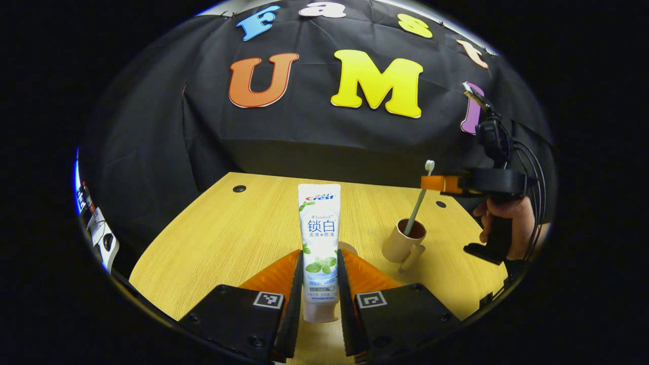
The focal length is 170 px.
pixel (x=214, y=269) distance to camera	24 centimetres
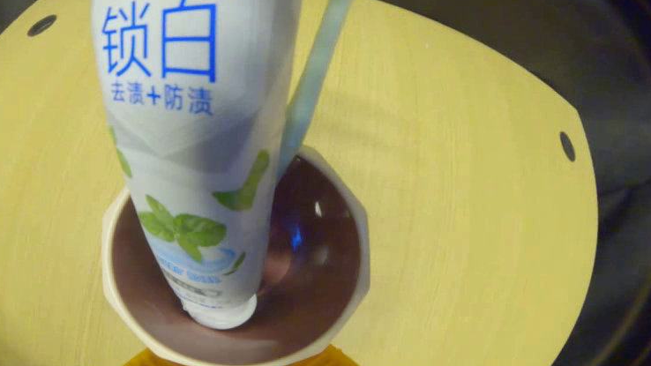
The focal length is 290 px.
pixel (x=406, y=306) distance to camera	19 centimetres
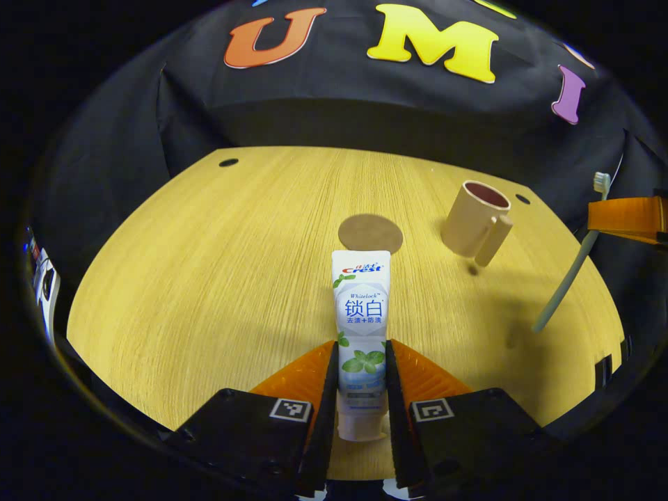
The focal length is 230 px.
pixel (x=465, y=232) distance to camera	26 centimetres
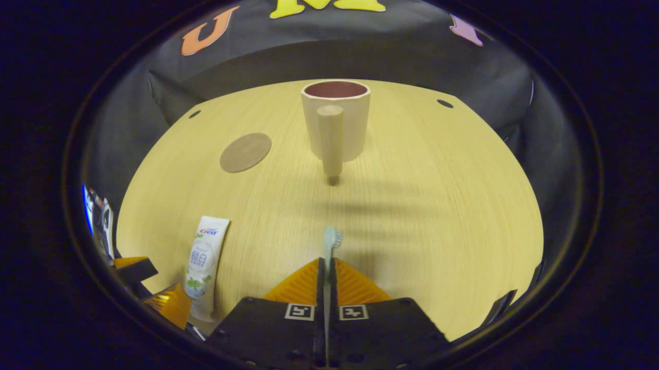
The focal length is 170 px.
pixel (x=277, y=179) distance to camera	20 centimetres
